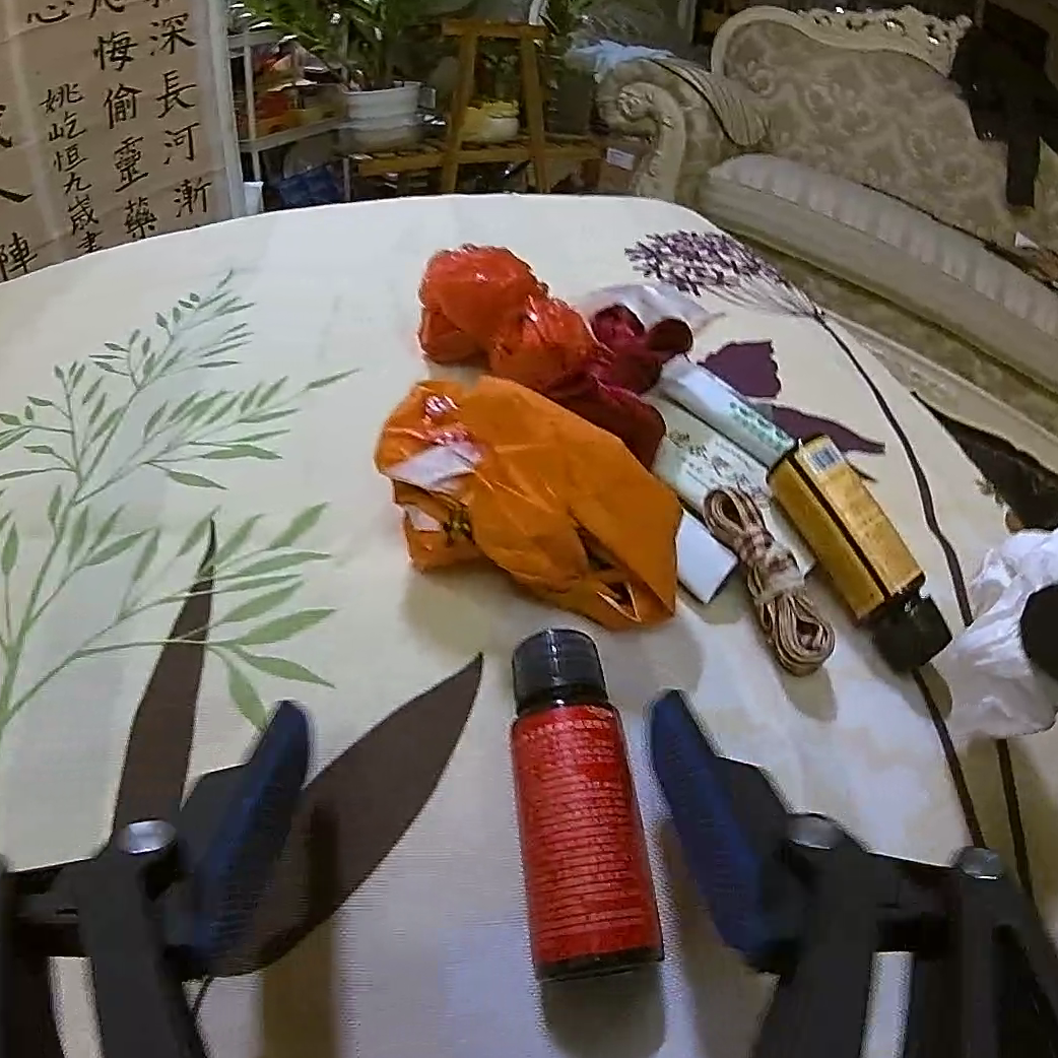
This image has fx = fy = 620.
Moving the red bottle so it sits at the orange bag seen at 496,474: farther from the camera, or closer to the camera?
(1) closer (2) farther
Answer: 2
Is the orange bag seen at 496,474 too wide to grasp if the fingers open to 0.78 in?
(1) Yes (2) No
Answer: 1
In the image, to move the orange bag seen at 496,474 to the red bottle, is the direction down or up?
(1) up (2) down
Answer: 2
